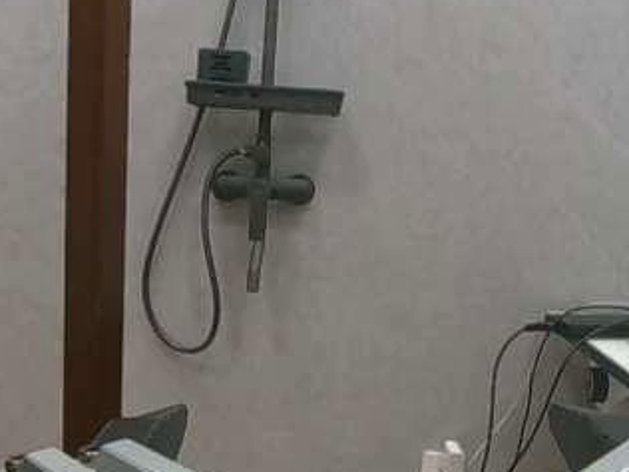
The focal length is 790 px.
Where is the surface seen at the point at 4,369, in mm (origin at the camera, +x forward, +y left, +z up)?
(1533, 603, -260)

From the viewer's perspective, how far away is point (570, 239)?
150.9 cm

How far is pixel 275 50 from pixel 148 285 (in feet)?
1.658

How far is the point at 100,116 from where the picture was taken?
2.109ft

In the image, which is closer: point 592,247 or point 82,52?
point 82,52

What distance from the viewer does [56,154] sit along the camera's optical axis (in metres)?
1.468

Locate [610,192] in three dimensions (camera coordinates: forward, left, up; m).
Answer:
(1.498, -0.569, 0.084)

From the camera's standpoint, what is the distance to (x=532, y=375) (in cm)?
151.0

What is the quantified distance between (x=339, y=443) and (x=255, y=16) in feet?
2.748

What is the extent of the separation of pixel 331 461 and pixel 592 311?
1.927ft

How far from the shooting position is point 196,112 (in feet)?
4.828

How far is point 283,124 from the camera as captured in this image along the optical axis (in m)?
1.483

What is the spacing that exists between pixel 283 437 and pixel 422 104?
70.2 centimetres

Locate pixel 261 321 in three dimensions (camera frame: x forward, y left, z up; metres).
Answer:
(1.526, 0.102, -0.166)

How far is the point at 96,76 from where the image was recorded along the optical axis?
0.638 meters

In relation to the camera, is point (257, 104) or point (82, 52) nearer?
point (82, 52)

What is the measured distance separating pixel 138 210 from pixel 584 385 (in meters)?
0.906

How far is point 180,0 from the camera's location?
4.775 ft

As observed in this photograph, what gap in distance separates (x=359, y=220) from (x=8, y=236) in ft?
2.194

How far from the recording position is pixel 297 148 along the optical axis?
148.9 cm
